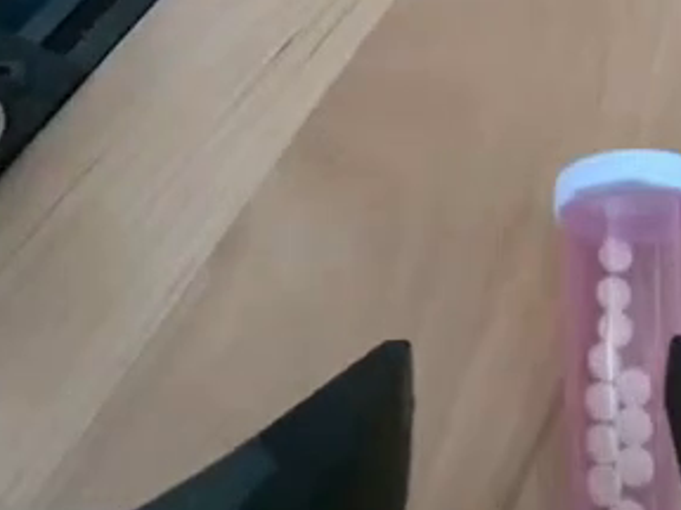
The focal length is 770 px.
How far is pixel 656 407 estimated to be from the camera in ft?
0.40

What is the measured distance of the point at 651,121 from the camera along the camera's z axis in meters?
0.15

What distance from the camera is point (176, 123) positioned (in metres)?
0.16

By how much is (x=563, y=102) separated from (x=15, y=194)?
10.8cm

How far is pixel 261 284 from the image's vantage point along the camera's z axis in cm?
14.3

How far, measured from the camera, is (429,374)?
0.13 metres

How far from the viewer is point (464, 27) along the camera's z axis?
16.3 centimetres

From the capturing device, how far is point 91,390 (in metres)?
0.14

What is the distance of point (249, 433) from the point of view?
0.434 feet

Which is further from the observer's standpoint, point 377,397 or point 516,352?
point 516,352

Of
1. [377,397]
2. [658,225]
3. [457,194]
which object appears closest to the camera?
[377,397]

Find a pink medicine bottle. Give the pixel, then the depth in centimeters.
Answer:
(632, 388), 12.2 centimeters

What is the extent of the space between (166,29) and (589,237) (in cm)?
10.0

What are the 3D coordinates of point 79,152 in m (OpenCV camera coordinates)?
(-0.050, -0.020, 0.158)

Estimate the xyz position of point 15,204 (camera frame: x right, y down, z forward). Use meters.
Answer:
(-0.060, -0.010, 0.154)

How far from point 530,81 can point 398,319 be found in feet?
0.19

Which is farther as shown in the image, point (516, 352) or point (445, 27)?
point (445, 27)

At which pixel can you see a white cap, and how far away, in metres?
(632,180), 0.117 metres

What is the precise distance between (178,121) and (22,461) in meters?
0.07
